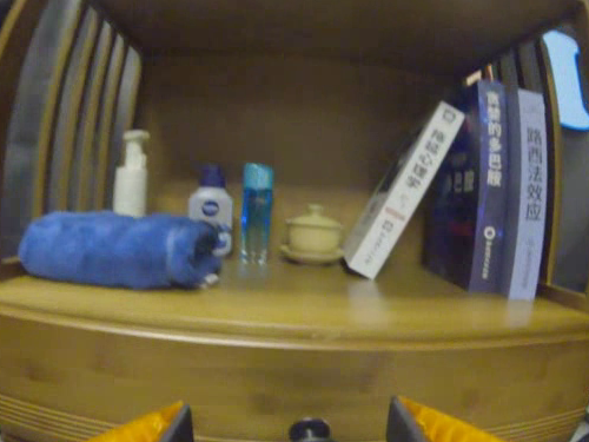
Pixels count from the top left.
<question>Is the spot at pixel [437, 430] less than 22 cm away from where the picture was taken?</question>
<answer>yep</answer>
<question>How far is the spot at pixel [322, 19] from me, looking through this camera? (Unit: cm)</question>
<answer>46.2 cm</answer>
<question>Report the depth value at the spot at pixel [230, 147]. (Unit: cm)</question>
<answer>65.4 cm</answer>
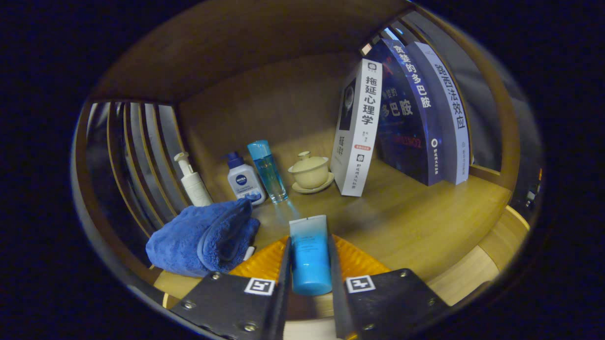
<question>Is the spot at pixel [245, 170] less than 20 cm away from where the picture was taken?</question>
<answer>nope</answer>
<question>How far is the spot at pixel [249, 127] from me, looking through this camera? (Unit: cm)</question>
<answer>35.6 cm</answer>
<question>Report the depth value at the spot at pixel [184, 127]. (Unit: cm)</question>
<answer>33.6 cm</answer>
